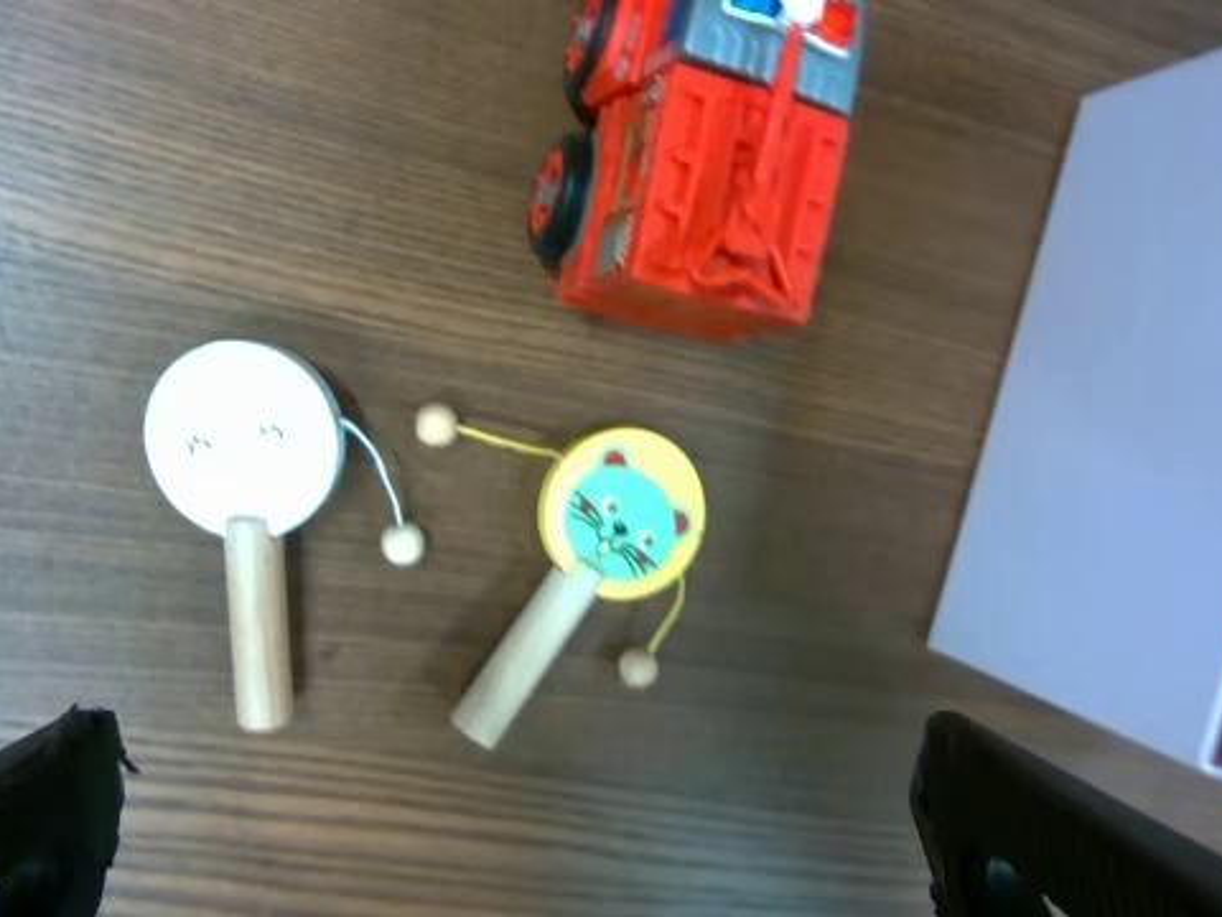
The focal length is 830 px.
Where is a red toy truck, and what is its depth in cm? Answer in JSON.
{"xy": [688, 189], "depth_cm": 17.3}
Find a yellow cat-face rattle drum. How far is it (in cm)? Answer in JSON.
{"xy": [619, 497], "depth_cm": 24.0}
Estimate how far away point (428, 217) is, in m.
0.228
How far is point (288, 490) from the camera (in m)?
0.209
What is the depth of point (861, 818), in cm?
28.4
